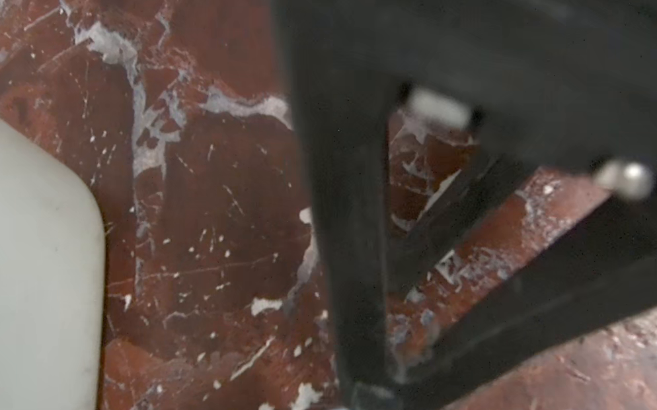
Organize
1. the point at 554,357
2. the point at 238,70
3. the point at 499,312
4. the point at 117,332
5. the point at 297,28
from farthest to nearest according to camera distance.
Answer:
the point at 238,70, the point at 117,332, the point at 554,357, the point at 499,312, the point at 297,28

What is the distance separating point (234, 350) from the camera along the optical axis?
0.135 m

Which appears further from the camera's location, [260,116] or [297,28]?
[260,116]

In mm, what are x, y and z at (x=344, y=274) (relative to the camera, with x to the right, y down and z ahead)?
(3, 10, 66)

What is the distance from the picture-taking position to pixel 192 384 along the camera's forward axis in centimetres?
13.5

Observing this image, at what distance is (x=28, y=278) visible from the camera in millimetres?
117

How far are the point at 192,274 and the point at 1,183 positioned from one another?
56mm

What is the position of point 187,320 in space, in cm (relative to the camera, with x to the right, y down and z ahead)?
(-4.4, 3.4, 14.3)

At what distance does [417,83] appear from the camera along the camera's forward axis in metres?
0.044

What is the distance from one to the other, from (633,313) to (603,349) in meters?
0.059

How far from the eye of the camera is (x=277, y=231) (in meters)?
0.144

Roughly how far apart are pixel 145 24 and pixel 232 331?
132mm

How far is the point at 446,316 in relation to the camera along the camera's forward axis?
0.120 metres

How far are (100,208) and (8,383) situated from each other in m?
0.073

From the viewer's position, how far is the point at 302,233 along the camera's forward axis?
0.141 meters

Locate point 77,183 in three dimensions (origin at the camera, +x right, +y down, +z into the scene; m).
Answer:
(-0.082, -0.006, 0.151)

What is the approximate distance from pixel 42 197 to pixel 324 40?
11.8cm

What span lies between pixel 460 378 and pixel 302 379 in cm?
6.1

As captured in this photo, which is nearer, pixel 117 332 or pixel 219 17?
pixel 117 332

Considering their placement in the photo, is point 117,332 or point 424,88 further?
point 117,332

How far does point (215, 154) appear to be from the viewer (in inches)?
6.37

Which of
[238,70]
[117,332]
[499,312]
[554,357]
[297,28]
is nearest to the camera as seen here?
[297,28]

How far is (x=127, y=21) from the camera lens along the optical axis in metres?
0.200
